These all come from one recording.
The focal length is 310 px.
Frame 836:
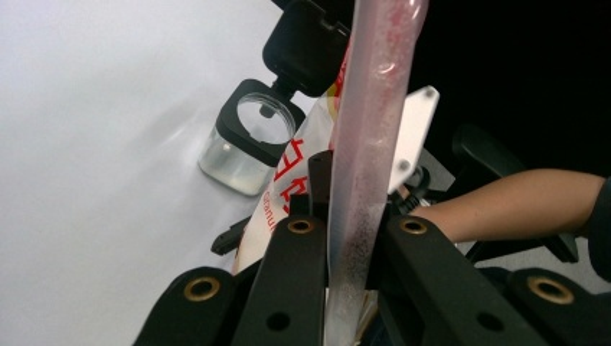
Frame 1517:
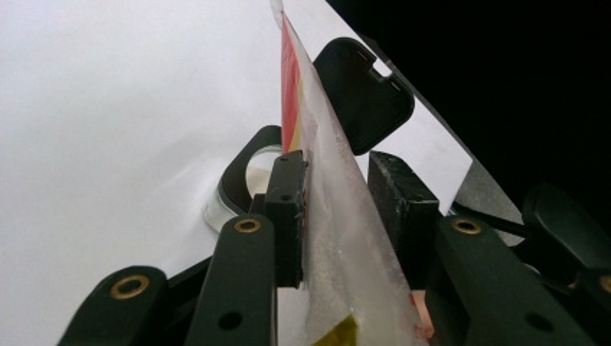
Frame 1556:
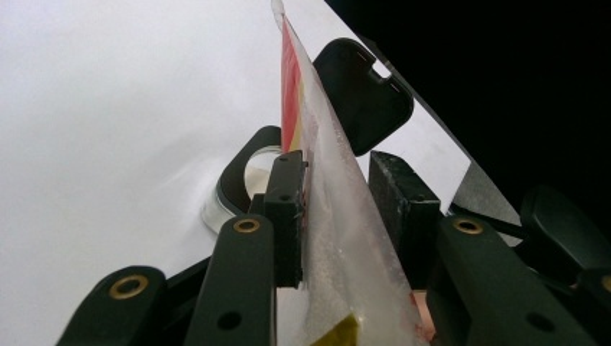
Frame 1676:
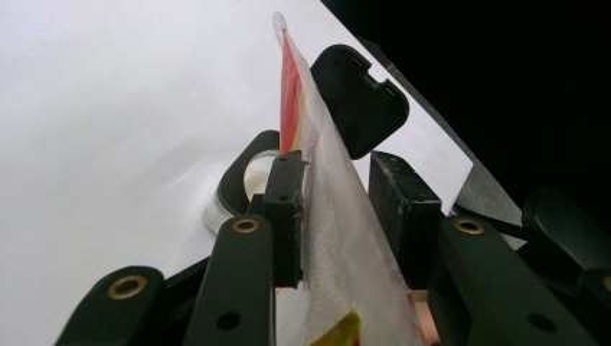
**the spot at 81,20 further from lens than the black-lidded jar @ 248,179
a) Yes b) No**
a)

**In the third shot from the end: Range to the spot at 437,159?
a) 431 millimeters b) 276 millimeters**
a)

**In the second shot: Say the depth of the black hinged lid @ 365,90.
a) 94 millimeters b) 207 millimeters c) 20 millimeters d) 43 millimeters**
b)

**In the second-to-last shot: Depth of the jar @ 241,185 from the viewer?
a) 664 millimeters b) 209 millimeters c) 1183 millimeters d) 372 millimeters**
b)

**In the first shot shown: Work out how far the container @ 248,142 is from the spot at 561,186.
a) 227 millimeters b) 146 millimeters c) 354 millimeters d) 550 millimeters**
c)

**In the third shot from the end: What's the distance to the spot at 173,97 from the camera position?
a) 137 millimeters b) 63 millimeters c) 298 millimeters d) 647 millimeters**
c)

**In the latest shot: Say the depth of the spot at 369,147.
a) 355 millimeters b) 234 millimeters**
b)

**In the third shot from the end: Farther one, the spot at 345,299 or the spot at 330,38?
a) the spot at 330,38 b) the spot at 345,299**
a)

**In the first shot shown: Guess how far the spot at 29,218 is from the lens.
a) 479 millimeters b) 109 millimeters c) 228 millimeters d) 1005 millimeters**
c)

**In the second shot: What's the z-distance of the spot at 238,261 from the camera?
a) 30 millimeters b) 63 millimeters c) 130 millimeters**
b)

